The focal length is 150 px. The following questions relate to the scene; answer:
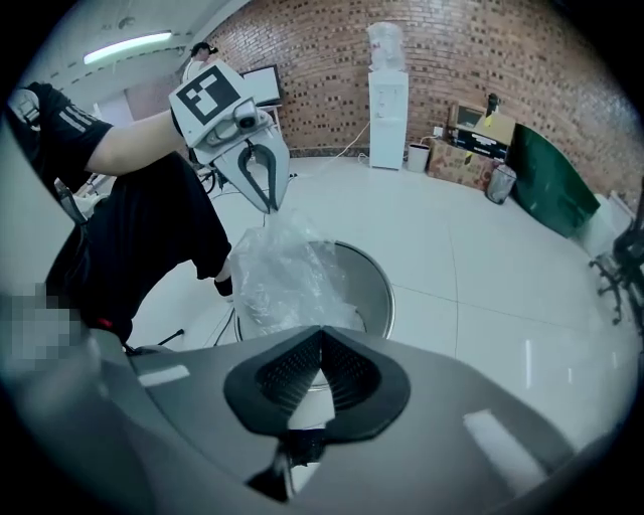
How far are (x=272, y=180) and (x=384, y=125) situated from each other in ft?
4.462

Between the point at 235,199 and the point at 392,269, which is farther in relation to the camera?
the point at 235,199

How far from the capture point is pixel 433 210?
2.566ft

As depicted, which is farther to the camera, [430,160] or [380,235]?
[430,160]

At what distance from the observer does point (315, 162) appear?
5.280ft

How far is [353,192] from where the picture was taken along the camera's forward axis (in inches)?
39.70

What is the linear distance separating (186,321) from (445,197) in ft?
5.450

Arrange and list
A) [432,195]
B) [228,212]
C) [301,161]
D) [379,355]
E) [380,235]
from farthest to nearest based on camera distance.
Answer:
[301,161] → [228,212] → [432,195] → [380,235] → [379,355]

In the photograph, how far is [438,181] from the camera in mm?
1032

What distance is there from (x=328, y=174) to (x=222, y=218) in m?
0.973

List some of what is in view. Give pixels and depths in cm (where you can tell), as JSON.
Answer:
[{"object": "bag", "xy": [282, 278]}, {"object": "basket", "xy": [380, 286], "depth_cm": 22.7}]

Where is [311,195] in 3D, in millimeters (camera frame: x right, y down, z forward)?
(-77, -415, 1057)

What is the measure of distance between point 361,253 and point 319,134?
6.417ft

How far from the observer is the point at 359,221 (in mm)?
789

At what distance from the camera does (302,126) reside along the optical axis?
61.65 inches

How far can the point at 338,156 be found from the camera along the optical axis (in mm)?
1668

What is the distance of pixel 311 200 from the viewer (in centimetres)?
100.5

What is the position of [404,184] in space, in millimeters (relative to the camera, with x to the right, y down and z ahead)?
(629, -526, 1027)
